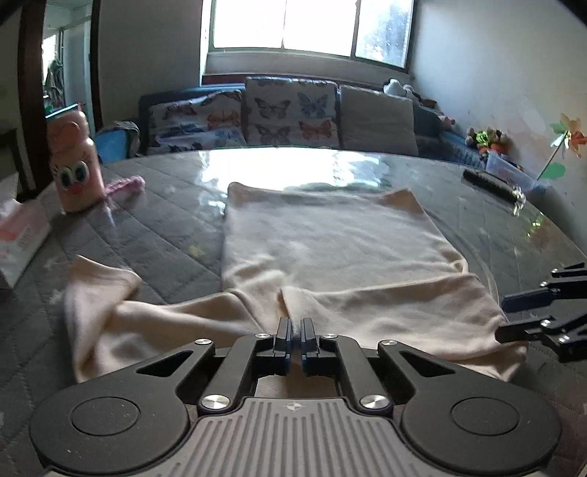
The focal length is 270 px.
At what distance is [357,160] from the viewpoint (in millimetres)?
548

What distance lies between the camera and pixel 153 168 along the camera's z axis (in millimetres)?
449

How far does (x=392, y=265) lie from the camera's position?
0.935 ft

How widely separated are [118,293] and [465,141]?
2.227 m

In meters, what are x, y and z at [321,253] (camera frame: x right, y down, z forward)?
(0.026, -0.005, 0.290)

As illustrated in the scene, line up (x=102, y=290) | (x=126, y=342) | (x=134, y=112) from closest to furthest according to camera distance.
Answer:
(x=126, y=342)
(x=102, y=290)
(x=134, y=112)

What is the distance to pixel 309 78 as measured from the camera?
6.598 feet

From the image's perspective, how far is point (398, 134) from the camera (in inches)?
68.66

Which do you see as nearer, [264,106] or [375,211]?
[375,211]

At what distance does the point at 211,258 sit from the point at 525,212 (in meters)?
0.696

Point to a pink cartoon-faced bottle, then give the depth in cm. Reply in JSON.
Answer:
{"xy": [75, 165], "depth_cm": 27.9}

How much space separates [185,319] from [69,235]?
10.10 inches

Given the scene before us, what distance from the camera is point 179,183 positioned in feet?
1.309

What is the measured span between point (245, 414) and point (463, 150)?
220.3 centimetres

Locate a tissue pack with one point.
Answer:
[20,235]

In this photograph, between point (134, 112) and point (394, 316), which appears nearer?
point (394, 316)

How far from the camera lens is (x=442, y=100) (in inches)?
77.87

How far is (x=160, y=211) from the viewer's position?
13.05 inches

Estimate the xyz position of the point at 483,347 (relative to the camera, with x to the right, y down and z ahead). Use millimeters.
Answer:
(158, 75, 184)
